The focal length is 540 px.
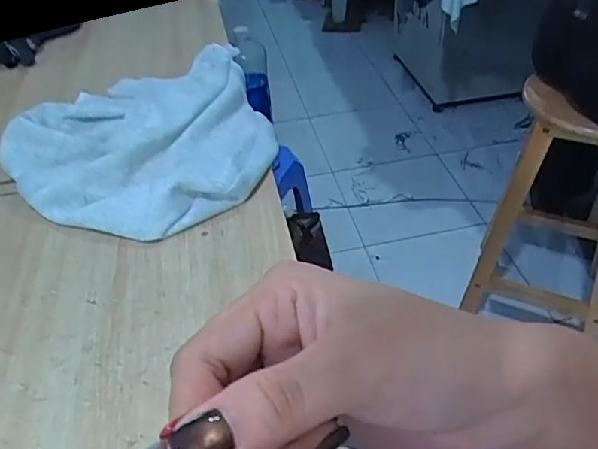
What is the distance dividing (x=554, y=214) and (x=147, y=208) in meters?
1.316

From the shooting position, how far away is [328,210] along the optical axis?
169.7cm

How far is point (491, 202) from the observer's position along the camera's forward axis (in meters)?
1.700

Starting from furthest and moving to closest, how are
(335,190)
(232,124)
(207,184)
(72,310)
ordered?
(335,190) → (232,124) → (207,184) → (72,310)

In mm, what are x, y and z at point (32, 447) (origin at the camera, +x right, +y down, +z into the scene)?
(-206, 173, 417)

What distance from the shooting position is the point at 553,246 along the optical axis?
5.049ft

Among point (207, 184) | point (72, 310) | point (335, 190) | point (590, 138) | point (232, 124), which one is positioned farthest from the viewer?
point (335, 190)

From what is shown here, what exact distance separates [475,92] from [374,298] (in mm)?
1913

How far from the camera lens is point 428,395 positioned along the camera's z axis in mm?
162

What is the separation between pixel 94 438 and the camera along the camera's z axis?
42.1cm

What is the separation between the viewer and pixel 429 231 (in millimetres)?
1637

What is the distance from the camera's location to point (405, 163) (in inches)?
71.44

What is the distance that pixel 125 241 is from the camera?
1.884 feet

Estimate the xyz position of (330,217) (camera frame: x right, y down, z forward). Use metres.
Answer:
(0.098, -0.021, 1.666)

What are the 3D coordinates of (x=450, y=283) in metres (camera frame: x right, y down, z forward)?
(0.488, 0.191, 1.732)

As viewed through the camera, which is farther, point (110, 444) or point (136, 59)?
point (136, 59)

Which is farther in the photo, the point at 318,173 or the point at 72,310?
the point at 318,173

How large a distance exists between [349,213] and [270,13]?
43.32 inches

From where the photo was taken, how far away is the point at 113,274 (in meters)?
0.545

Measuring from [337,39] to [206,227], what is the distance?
1737mm

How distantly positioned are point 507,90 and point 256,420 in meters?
2.059

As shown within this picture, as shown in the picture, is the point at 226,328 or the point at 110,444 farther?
the point at 110,444

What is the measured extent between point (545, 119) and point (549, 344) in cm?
91.1
